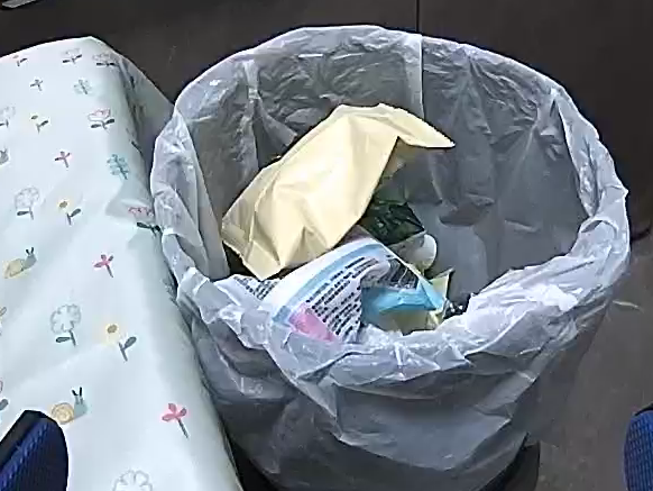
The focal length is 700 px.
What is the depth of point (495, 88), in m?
0.428
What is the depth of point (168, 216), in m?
0.341
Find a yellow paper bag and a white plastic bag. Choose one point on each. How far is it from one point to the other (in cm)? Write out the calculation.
Yellow paper bag: pixel (315, 192), depth: about 39.3 cm
White plastic bag: pixel (384, 420), depth: about 30.4 cm
Gap in the image plane: about 11.1 cm
Depth gap = 39.3 - 30.4 = 8.9 cm
Distance = sqrt(gap in the image plane^2 + depth gap^2) = sqrt(11.1^2 + 8.9^2) = 14.2 cm
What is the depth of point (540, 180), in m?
0.426
